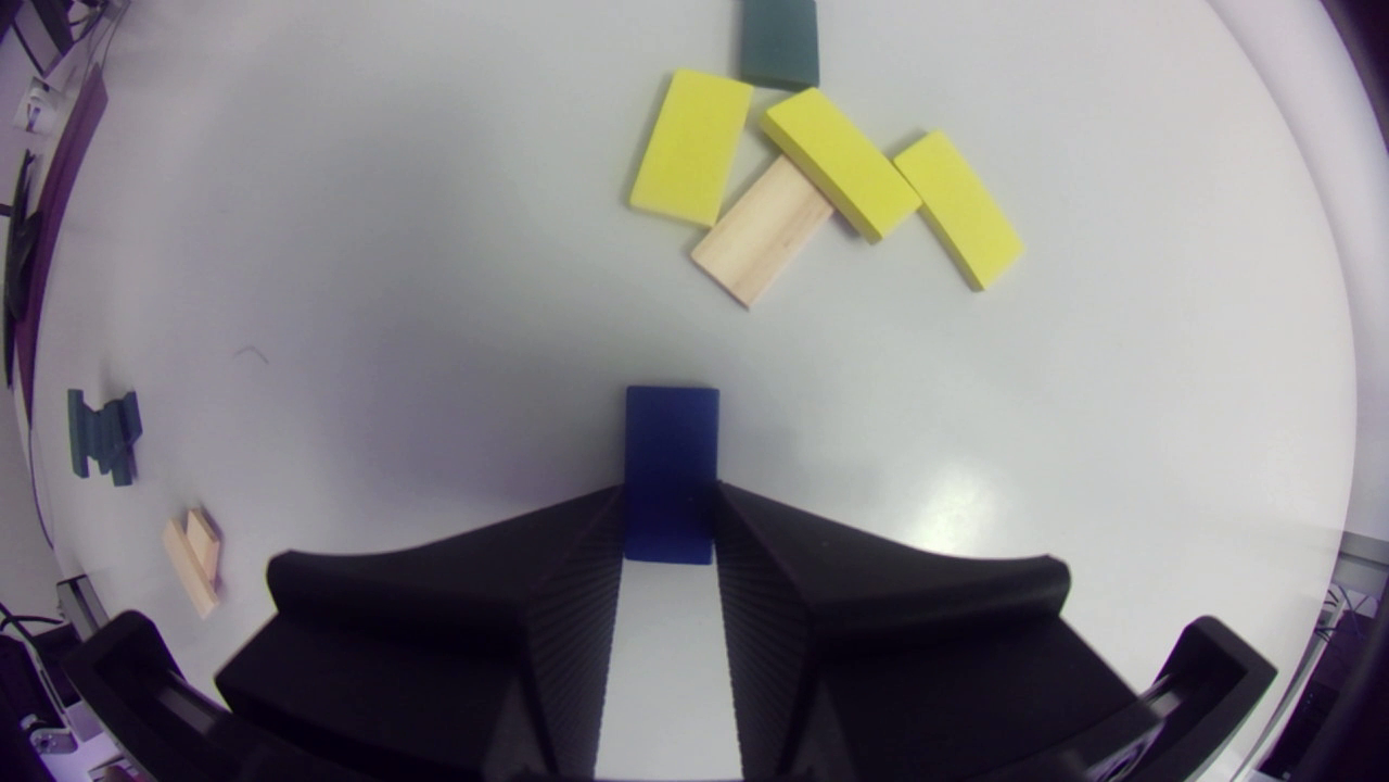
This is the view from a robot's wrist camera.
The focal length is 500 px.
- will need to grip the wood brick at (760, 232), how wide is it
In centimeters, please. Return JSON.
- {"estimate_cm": 1.9}
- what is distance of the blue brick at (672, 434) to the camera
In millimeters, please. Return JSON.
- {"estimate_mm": 124}
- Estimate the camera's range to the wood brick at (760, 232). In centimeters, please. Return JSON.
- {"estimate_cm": 11.3}
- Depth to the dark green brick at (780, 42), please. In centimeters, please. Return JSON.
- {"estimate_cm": 11.2}
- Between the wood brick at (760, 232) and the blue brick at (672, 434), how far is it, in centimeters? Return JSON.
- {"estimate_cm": 5.4}
